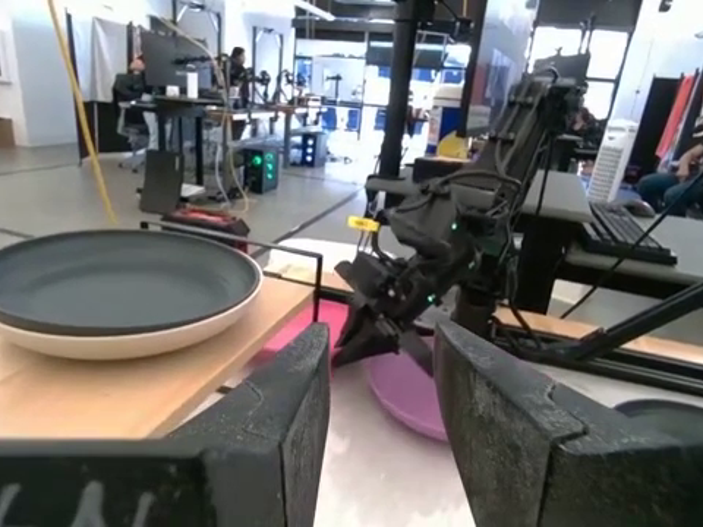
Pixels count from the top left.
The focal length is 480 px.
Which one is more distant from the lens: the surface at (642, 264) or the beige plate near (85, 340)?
It's the surface at (642, 264).
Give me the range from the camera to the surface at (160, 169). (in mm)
That's 3772 millimeters.
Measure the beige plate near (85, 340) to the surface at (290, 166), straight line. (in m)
About 5.25 meters.
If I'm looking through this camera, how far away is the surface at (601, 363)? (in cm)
Depth: 65 centimeters.
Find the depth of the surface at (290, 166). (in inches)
That's 211 inches.
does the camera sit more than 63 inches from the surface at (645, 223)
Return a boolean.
False
